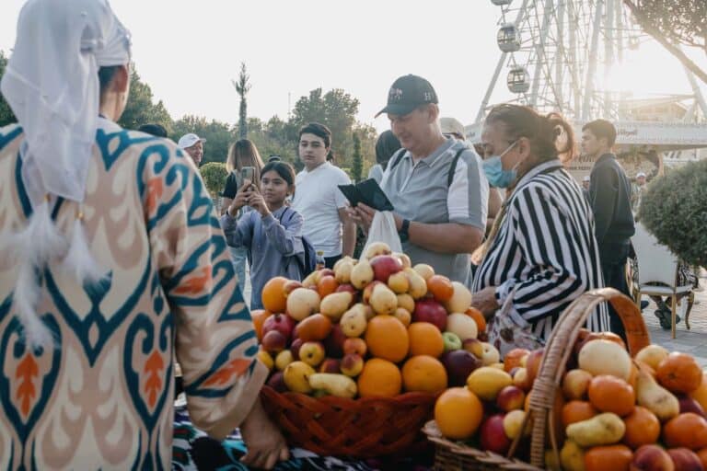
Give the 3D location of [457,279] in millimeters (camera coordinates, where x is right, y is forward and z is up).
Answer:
(493, 3174, -208)

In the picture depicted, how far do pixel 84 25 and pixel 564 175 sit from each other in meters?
1.82

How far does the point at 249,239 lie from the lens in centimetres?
453

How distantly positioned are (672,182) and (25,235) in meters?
3.90

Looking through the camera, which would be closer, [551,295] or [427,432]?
[427,432]

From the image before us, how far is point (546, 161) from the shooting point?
8.57 ft

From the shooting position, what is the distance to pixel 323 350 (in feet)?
5.52

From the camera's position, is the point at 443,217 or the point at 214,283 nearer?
the point at 214,283

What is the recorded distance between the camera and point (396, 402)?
1533 mm

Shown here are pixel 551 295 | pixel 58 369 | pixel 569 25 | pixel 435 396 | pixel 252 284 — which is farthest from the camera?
pixel 569 25

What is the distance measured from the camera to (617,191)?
5188 mm

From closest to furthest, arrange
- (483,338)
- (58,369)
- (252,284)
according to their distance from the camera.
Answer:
(58,369)
(483,338)
(252,284)

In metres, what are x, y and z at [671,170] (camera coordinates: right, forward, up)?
(2.05, 4.29, 0.42)

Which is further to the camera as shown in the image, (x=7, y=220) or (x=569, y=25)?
(x=569, y=25)

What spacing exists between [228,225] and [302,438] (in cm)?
321

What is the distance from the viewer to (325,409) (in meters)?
1.52

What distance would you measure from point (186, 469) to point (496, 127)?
5.71 feet

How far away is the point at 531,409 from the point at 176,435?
90 cm

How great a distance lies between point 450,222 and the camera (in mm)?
2986

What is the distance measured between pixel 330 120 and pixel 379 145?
66.0 metres

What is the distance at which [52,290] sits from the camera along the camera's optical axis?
1.30m

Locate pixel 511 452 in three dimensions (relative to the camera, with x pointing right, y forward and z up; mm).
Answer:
(325, 1372, -446)

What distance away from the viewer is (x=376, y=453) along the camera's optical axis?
1543 millimetres
